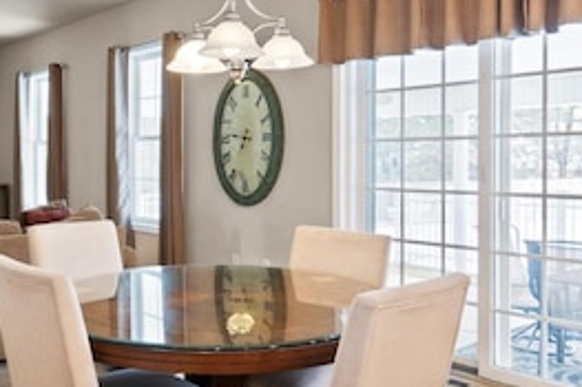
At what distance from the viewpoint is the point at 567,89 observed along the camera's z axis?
3.44m

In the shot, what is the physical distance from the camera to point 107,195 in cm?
572

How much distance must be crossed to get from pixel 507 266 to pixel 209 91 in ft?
8.03

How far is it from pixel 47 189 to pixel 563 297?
495cm

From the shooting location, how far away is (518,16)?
339 centimetres

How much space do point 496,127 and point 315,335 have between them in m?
2.22

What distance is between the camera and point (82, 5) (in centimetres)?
567

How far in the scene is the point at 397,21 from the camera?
3826 millimetres

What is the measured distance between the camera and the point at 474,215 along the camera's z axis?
12.5 ft

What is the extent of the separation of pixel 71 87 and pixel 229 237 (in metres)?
2.76

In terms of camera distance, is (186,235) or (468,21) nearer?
(468,21)

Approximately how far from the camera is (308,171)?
4339mm

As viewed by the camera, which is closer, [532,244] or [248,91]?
[532,244]

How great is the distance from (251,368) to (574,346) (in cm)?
231

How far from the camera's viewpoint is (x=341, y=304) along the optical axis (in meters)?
2.22

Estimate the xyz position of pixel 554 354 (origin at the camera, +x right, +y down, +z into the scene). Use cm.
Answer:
(126, 79, 355)

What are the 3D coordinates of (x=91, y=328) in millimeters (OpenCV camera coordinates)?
(-575, 386, 1772)

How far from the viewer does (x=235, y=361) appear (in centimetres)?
170

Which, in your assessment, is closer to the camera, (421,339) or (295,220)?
(421,339)

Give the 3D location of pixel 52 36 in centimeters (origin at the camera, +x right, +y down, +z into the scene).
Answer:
(-266, -175, 666)

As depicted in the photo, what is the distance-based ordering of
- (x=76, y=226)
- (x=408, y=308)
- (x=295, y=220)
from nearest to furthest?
(x=408, y=308), (x=76, y=226), (x=295, y=220)

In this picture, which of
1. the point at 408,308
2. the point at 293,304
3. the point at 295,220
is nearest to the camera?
the point at 408,308

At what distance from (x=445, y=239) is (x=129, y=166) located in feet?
9.86
